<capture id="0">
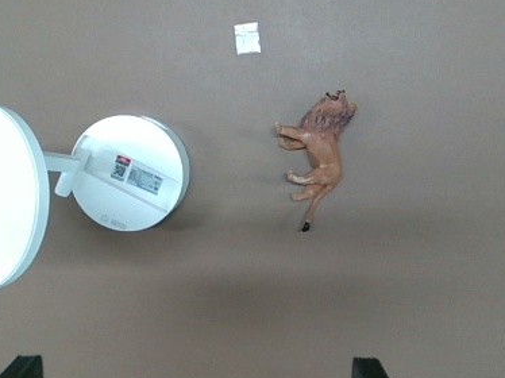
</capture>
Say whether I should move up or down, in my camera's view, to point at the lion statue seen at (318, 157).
Up
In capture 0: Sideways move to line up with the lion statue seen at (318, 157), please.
Right 9.4 centimeters
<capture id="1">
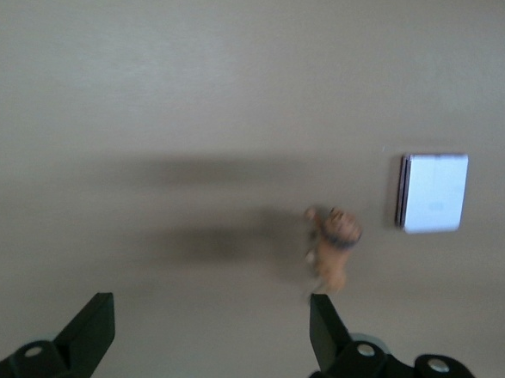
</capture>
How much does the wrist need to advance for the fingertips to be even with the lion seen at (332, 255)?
16.6 centimeters
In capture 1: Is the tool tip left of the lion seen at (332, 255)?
Yes
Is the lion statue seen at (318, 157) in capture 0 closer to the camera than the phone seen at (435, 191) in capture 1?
No
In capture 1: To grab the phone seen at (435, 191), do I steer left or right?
Right
